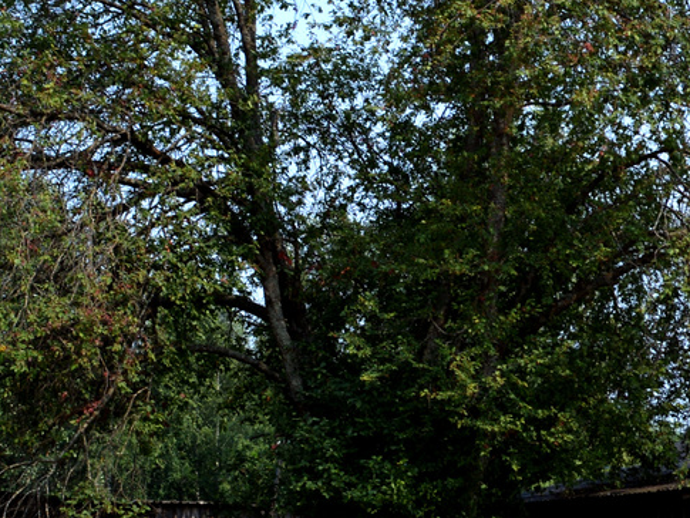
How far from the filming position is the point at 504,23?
54.1ft

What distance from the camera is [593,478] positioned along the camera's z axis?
19312 mm

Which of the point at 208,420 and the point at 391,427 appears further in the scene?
the point at 208,420

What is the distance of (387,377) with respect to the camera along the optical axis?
1919 cm

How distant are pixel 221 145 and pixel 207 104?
2.30ft

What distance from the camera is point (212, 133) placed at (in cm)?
1974

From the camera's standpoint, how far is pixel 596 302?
19197 millimetres

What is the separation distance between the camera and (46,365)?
58.6 ft

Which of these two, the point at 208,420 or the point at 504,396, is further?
the point at 208,420

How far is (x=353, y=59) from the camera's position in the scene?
19884 millimetres

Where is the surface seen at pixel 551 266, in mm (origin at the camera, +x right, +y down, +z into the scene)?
(2672, 101, 18443)

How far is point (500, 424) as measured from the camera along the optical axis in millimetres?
16837

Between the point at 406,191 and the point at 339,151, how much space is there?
59.9 inches

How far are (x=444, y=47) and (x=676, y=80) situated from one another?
278 centimetres

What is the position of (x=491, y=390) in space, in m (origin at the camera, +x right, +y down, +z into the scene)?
(1.76, 1.57, 17.12)

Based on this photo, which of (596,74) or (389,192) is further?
(389,192)

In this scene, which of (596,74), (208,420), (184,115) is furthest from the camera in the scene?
(208,420)

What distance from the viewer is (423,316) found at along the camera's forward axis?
60.9 ft

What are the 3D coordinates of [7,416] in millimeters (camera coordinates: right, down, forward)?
(-4237, 1978, 18321)

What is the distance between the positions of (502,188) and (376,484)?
4.03 m

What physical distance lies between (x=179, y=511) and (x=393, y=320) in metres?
8.13

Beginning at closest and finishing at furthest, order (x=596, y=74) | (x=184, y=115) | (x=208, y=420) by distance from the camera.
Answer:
(x=596, y=74), (x=184, y=115), (x=208, y=420)

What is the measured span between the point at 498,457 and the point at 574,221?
10.6 feet
